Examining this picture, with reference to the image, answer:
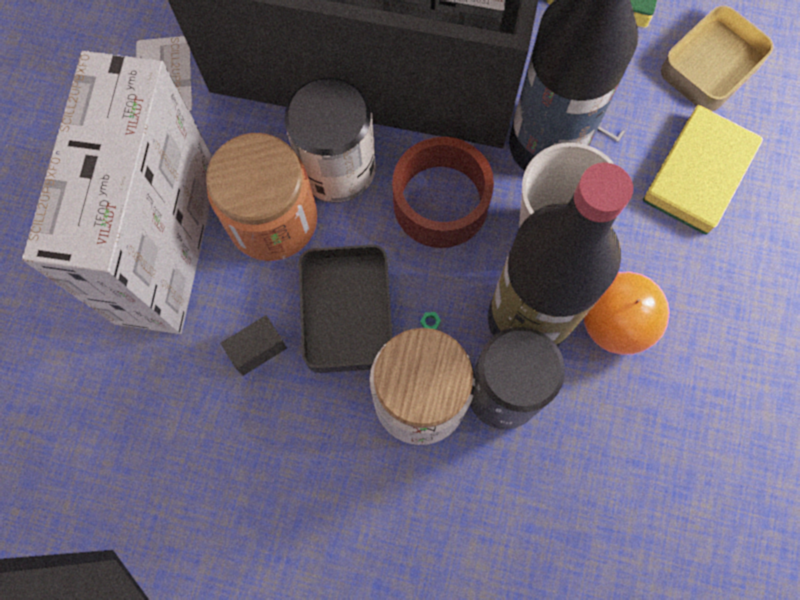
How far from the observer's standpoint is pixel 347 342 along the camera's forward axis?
743 mm

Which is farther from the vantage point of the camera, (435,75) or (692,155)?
(692,155)

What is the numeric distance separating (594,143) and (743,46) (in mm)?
190

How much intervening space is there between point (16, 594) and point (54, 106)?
0.56 meters

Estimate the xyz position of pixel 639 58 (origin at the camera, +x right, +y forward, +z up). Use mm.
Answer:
(243, 824, 245)

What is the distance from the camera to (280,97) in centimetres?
79.4

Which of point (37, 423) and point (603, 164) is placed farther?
point (37, 423)

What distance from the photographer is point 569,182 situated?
2.379 feet

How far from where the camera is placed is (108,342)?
0.75 meters

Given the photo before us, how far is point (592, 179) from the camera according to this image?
18.21 inches

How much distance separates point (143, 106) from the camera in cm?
59.9

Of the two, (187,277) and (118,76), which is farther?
(187,277)

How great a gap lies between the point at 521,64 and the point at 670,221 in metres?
0.23

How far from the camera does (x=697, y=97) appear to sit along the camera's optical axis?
798mm

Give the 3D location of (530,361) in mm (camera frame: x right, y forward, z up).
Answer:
(99, 616, -47)

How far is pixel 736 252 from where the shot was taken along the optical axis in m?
0.77

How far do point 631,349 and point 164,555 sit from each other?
439mm

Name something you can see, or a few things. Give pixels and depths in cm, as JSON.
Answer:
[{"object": "sponge", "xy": [702, 170], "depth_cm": 76.3}, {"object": "tray", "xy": [716, 58], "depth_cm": 82.0}]
